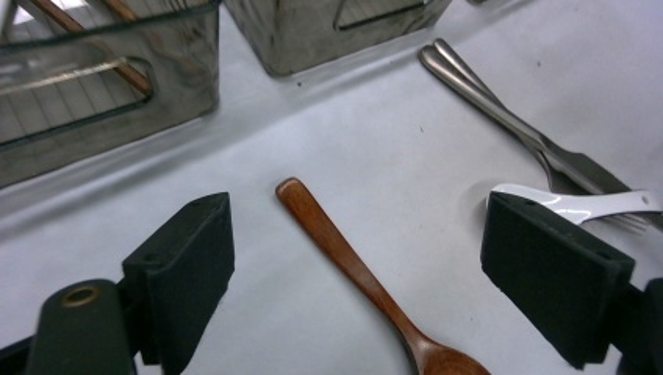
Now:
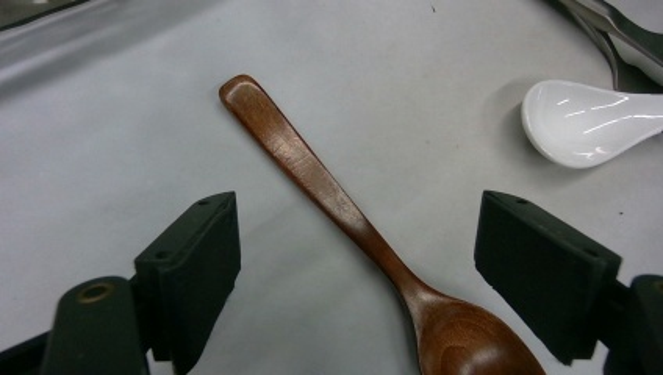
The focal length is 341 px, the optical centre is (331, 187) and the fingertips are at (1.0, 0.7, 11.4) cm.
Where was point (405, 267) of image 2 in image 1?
[409, 321]
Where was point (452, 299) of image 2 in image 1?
[444, 347]
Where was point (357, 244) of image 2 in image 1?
[372, 302]
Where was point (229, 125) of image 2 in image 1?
[280, 213]
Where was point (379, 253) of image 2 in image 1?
[389, 310]
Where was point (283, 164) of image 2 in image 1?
[321, 243]
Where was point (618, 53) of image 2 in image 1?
[550, 165]
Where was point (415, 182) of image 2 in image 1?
[412, 256]
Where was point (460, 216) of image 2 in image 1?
[446, 282]
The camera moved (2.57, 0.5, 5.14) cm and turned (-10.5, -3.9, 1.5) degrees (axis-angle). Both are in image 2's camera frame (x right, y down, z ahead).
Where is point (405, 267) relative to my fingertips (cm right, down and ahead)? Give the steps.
In image 1: (409, 321)
Lens distortion: small
With the camera's turn undone = (409, 321) rotated by (10.5, 3.9, -1.5) degrees = (432, 252)
Parallax in x = 432 - 405 = 27 px
Pixels from centre = 432 - 331 = 101 px
Depth = (focal length · move right - pixels from centre · move ahead) / parallax = (341 · 2.57 - 101 · 5.14) / 27 = (876.37 - 519.14) / 27 = 357.23 / 27 = 13.2 cm
Right of the camera = (x - centre x) · depth / focal length = (405 - 331) · 13.2 / 341 = 2.9 cm
Down from the camera = (y - centre y) · depth / focal length = (267 - 187) · 13.2 / 341 = 3.1 cm
From the fingertips = (right, down, depth) - fingertips = (2.9, 3.1, 13.2) - (1.0, 0.7, 11.4) = (1.9, 2.4, 1.8) cm
Would closing now pinch that exact spot? no
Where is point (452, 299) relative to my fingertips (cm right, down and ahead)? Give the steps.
In image 1: (444, 347)
Lens distortion: small
With the camera's turn undone = (444, 347) rotated by (10.5, 3.9, -1.5) degrees = (465, 276)
Parallax in y = 276 - 299 = -23 px
Pixels from centre = 276 - 187 = 89 px
Depth = (focal length · move down - pixels from centre · move ahead) / parallax = (341 · 0.5 - 89 · 5.14) / (-23) = (170.5 - 457.46) / (-23) = -286.96 / (-23) = 12.5 cm
Right of the camera = (x - centre x) · depth / focal length = (452 - 331) · 12.5 / 341 = 4.4 cm
Down from the camera = (y - centre y) · depth / focal length = (299 - 187) · 12.5 / 341 = 4.1 cm
From the fingertips = (right, down, depth) - fingertips = (4.4, 4.1, 12.5) - (1.0, 0.7, 11.4) = (3.4, 3.4, 1.1) cm
Would closing now pinch that exact spot? no
